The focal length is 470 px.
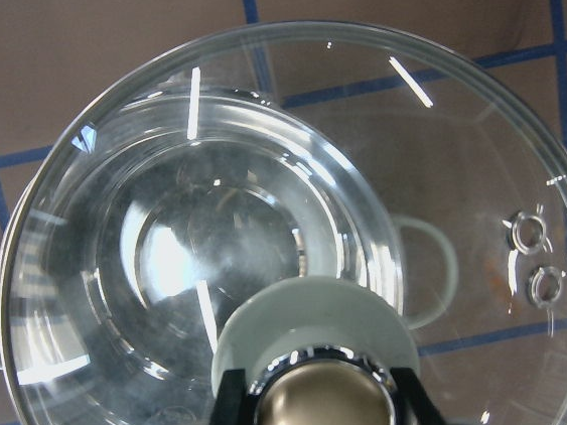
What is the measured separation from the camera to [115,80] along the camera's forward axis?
37.9 cm

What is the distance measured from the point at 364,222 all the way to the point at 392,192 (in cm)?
12.0

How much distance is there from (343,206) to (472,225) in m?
0.164

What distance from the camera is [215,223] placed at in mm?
288

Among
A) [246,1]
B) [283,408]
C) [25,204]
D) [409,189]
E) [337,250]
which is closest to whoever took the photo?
[283,408]

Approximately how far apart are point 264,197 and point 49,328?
0.140 meters

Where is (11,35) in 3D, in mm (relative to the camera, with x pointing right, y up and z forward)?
(-217, 141, 373)

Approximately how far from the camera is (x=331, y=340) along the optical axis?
0.142 metres

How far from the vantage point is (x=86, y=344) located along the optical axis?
9.25 inches

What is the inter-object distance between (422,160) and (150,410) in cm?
27.7

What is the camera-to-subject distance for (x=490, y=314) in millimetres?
409

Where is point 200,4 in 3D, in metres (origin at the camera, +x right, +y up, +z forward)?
(-0.065, 0.164, 0.370)

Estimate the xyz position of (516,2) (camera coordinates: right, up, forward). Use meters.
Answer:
(0.185, 0.167, 0.369)

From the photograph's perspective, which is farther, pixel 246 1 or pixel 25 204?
pixel 246 1

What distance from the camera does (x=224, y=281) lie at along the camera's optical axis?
0.300 meters

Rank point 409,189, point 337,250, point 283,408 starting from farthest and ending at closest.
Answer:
point 409,189 → point 337,250 → point 283,408

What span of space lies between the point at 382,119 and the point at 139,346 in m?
0.252

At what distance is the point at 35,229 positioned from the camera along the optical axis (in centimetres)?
19.5

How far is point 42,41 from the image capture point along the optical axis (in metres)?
0.374

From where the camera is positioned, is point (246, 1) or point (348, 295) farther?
point (246, 1)

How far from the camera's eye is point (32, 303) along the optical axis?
0.659 feet

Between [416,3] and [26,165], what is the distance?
0.344 m

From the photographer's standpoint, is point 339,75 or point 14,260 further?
point 339,75
